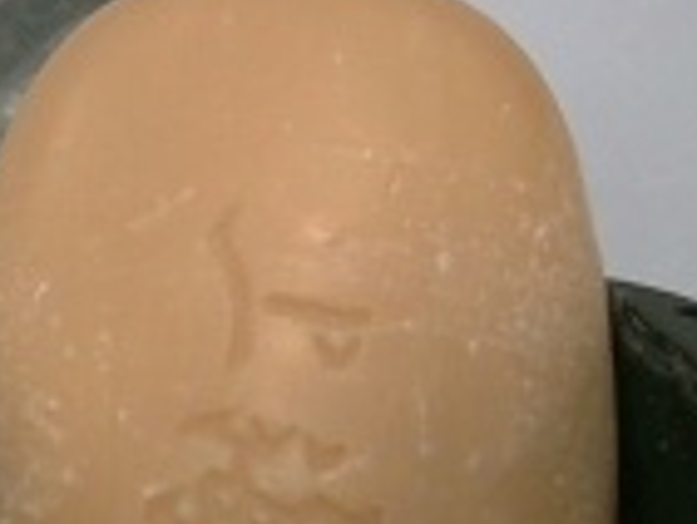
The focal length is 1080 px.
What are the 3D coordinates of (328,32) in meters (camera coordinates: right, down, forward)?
(-0.002, -0.019, 0.091)

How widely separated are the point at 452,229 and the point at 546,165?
15 millimetres

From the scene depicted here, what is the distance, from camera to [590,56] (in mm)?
237

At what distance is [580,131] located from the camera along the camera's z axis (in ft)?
0.758

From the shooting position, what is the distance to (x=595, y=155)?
0.230 metres

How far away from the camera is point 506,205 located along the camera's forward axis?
0.290ft

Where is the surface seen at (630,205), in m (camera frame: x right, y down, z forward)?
(0.055, -0.011, 0.227)

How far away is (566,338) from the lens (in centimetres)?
8.8

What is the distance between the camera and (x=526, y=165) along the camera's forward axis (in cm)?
9.2

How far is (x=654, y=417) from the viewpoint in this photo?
0.302 feet

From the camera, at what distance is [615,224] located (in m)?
0.225

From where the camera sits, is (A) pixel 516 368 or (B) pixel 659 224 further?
(B) pixel 659 224

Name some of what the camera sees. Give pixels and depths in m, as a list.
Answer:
- tan soap bar (284, 457): 0.073 m

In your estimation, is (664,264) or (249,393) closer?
(249,393)

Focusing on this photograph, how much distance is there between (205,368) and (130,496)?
0.010 meters

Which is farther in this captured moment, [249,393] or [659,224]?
[659,224]

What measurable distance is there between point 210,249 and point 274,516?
2.0 cm
